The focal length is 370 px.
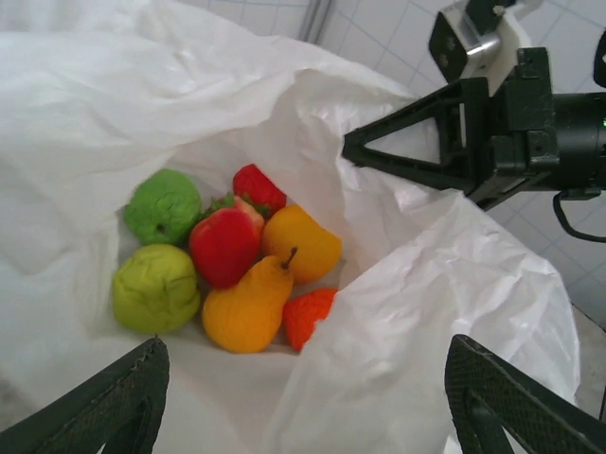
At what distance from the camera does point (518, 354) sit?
140 millimetres

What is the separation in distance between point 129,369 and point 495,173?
175 millimetres

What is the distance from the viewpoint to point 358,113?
224 mm

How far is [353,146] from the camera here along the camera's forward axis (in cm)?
23.0

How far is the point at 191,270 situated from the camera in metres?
0.29

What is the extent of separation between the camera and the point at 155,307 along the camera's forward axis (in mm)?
272

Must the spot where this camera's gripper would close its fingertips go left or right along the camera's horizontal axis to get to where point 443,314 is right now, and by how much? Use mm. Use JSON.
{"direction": "right", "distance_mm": 51}

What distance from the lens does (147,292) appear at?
269 mm

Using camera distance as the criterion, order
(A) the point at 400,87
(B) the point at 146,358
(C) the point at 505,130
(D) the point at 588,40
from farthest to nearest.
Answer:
1. (D) the point at 588,40
2. (A) the point at 400,87
3. (C) the point at 505,130
4. (B) the point at 146,358

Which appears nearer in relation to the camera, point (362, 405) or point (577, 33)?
point (362, 405)

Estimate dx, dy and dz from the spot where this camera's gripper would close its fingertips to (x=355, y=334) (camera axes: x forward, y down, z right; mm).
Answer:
(39, 5, 18)

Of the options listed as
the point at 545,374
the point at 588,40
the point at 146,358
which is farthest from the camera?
the point at 588,40

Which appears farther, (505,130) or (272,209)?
(272,209)

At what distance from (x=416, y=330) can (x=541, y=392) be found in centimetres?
7.1

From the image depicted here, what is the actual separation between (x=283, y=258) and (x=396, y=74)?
49.2 centimetres

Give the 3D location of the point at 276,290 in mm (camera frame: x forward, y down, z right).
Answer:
(289, 48, -19)

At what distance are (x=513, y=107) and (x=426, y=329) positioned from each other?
0.394 feet

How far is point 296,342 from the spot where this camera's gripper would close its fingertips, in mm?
226

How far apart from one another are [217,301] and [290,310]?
0.06 meters

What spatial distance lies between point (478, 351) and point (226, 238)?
236 millimetres

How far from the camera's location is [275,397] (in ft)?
0.99

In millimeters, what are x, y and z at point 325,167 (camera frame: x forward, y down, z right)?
(252, -41, 16)

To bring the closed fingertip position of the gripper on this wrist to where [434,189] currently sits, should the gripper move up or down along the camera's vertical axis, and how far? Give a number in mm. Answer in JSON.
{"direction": "up", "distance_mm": 55}

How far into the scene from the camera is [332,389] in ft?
0.42

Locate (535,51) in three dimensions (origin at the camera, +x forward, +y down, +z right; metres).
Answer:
(0.179, -0.087, 0.114)

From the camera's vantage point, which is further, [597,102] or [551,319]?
[597,102]

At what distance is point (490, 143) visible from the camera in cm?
18.2
